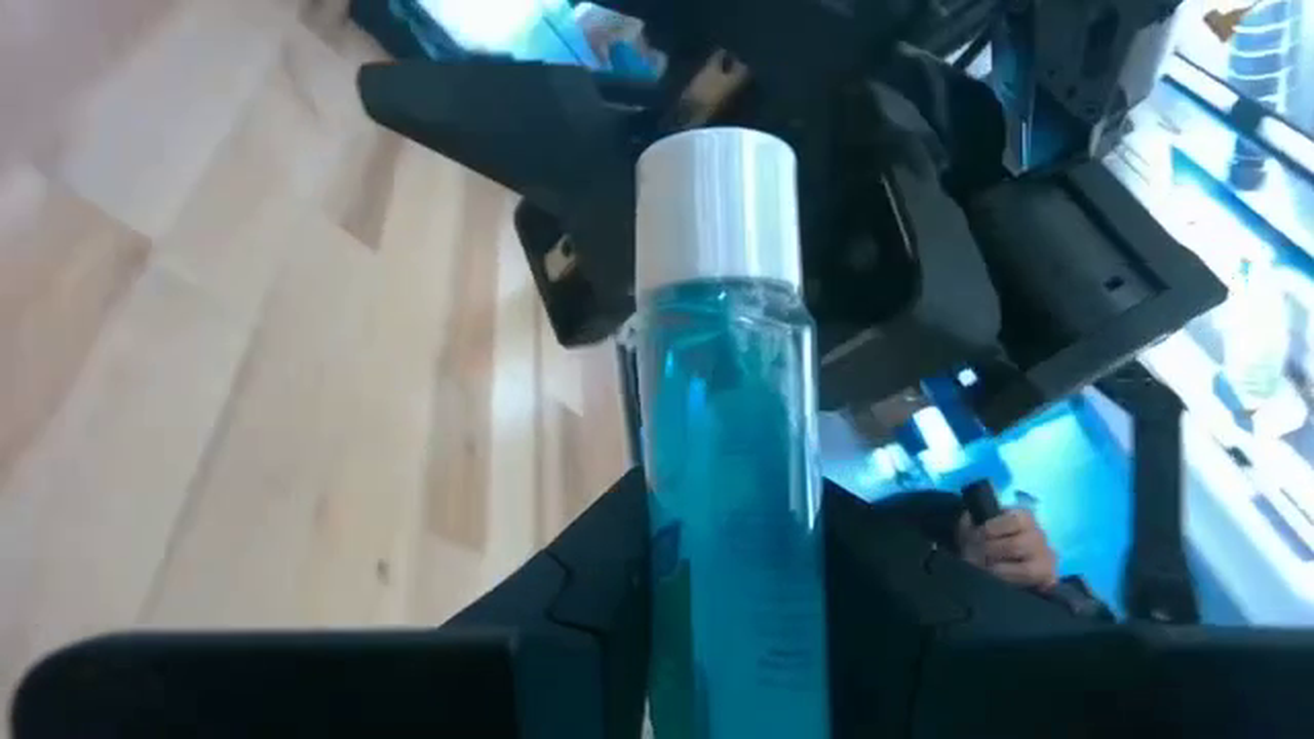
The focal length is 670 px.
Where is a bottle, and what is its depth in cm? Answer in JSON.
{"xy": [723, 321], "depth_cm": 8.2}
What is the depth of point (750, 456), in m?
0.079
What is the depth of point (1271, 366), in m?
2.557
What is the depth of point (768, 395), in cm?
8.1
